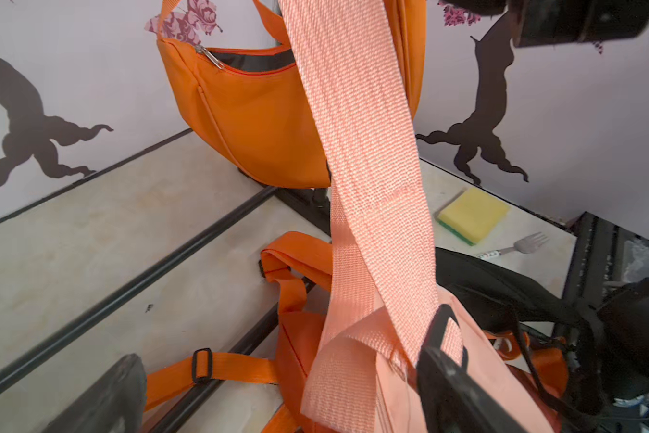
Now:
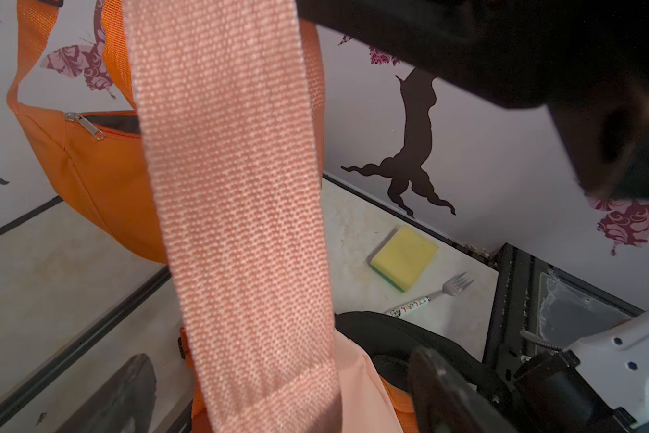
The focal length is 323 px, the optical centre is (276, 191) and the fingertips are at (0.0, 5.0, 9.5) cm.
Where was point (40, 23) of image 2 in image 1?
out of view
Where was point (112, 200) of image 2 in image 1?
[229, 123]
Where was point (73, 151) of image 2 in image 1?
[202, 79]
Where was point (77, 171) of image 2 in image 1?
[205, 97]
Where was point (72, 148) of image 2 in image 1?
[201, 77]
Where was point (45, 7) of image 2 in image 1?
out of view
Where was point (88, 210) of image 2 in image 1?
[211, 132]
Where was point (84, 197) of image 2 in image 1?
[209, 119]
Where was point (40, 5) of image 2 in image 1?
out of view
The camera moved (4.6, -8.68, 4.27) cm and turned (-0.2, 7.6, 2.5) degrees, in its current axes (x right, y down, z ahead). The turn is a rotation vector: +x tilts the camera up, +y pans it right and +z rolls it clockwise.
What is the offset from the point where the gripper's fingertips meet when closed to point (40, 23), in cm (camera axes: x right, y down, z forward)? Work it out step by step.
In image 1: out of view, so can't triangulate
Depth by eye ≈ 22.3 cm
Right of the camera ≈ -16.4 cm
Down from the camera ≈ -10.9 cm
From the fingertips = (right, down, depth) - fingertips = (-16.4, -10.9, 22.3) - (0.0, 5.0, 9.5) = (-16.4, -15.9, 12.8) cm
Is that point where the fingertips would close? no
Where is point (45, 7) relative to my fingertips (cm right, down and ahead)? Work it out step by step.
In image 1: out of view, so can't triangulate
Depth by eye ≈ 21.6 cm
Right of the camera ≈ -15.6 cm
Down from the camera ≈ -11.5 cm
From the fingertips = (right, down, depth) - fingertips = (-15.6, -11.5, 21.6) - (0.0, 5.0, 9.5) = (-15.6, -16.5, 12.1) cm
Is that point where the fingertips would close? no
